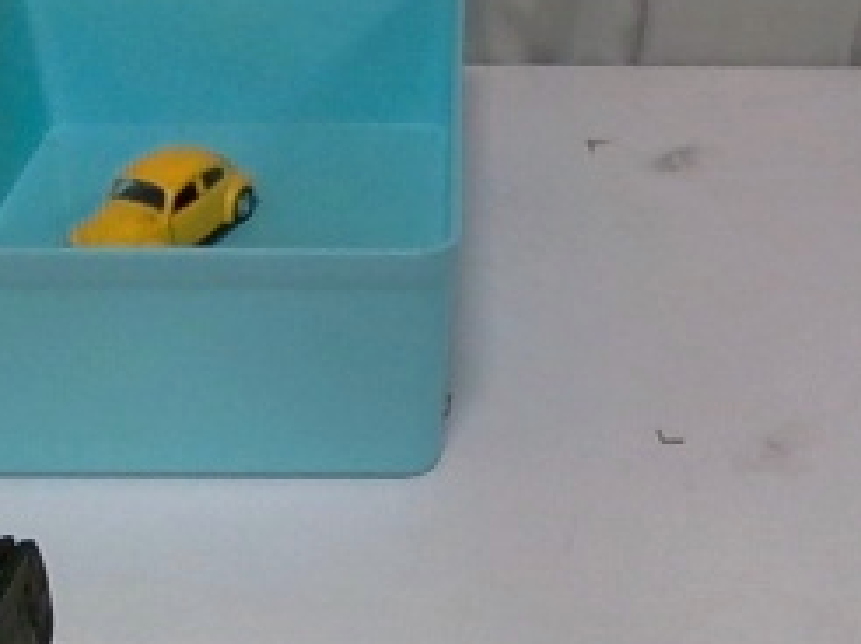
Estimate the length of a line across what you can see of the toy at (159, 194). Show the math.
Physical span ≈ 7.0 cm
Edges: (105, 196), (252, 192)
Span in pixels = √((252 − 105)² + (196 − 192)²) = 147 px
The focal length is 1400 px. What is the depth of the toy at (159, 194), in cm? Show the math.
Distance = focal length × physical span ÷ span in pixels = 1400 × 7.0 ÷ 147 = 66.7 cm
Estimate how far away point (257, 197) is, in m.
0.686
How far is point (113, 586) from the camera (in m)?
0.460
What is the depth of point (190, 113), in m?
0.756
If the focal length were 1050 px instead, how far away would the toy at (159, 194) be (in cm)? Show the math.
Distance = focal length × physical span ÷ span in pixels = 1050 × 7.0 ÷ 147 = 50.0 cm
